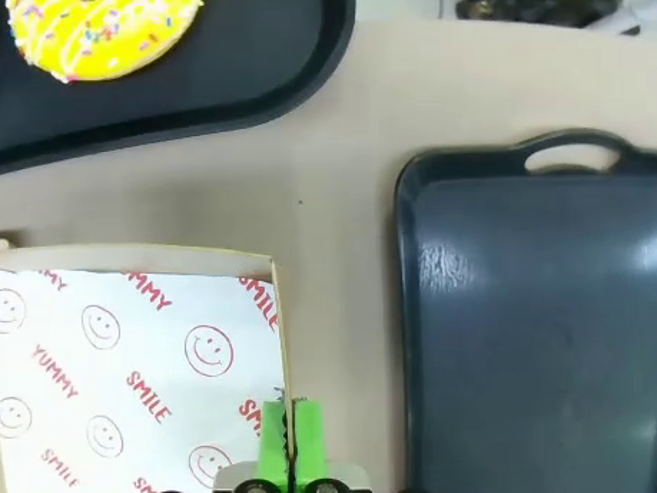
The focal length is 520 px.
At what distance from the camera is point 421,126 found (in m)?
0.361

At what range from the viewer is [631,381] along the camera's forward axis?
0.388 metres

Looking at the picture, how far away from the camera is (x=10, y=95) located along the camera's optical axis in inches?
12.88

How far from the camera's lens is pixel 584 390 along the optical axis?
1.256 feet

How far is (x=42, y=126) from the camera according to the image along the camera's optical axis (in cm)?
33.3

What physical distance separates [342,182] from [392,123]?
2.18 inches

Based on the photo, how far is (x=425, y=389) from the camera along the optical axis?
1.209ft

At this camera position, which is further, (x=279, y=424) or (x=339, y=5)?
(x=339, y=5)

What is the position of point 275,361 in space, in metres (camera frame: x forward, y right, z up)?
(0.154, -0.016, -0.035)

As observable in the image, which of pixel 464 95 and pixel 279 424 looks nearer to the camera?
pixel 279 424

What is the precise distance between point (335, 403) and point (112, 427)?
0.232 m

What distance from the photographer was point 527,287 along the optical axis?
37.1cm

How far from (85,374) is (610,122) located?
1.332 ft

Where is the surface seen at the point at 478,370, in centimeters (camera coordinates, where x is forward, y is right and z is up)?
(37.2, 11.4, -9.1)

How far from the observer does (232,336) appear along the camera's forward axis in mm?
154

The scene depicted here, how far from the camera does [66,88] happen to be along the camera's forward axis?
0.332m

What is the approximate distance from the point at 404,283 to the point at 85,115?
25.5 centimetres

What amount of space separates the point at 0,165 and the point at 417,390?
351 mm

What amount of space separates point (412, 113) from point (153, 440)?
283 mm

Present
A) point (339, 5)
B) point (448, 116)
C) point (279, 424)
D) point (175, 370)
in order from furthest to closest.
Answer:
point (448, 116), point (339, 5), point (175, 370), point (279, 424)

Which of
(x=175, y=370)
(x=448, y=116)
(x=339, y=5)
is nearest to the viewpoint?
(x=175, y=370)

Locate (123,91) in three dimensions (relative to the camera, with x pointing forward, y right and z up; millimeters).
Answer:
(337, -142, 113)
